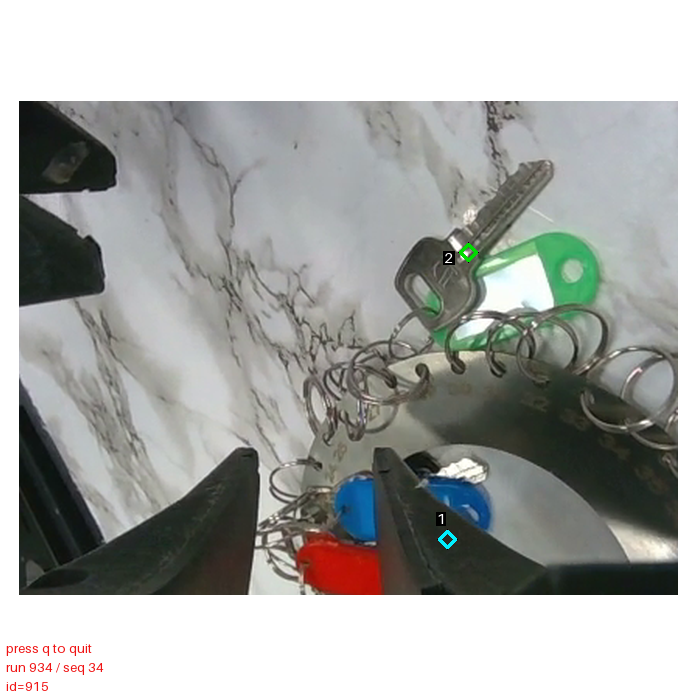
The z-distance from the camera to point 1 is 86 millimetres.
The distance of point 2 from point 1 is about 99 millimetres.
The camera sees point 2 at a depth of 168 millimetres.
